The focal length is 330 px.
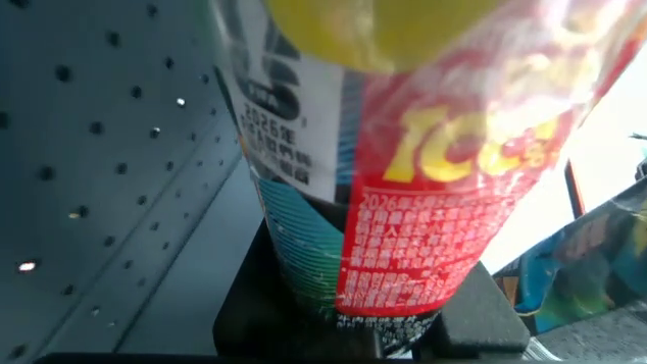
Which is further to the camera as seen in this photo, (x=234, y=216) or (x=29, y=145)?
(x=234, y=216)

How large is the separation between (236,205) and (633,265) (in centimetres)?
22.1

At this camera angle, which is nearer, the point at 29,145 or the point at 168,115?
the point at 29,145

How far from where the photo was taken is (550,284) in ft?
0.560

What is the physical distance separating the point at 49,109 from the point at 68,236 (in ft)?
0.158

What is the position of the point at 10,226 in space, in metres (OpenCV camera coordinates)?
(-0.094, 0.014, 0.101)

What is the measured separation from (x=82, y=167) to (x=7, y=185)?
0.025 metres

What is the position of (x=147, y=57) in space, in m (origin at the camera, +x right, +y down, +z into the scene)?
(-0.071, -0.050, 0.136)

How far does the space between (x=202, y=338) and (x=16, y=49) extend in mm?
159

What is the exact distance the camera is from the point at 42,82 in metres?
0.098

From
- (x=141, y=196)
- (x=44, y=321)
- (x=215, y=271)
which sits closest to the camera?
(x=44, y=321)

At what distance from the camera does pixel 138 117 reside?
141mm

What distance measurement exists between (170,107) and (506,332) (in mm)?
158

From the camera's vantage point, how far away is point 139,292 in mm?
180

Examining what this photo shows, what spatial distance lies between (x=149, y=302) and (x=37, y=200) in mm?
108

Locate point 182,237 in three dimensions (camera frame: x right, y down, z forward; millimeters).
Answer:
(-87, 34, 208)

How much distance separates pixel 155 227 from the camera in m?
0.179

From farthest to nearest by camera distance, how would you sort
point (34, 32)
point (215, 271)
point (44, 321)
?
point (215, 271) > point (44, 321) > point (34, 32)

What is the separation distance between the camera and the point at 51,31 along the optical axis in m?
0.097

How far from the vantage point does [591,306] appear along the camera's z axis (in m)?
0.142

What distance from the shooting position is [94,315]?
149mm

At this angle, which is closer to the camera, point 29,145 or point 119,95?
point 29,145

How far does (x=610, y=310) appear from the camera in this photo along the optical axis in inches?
5.19
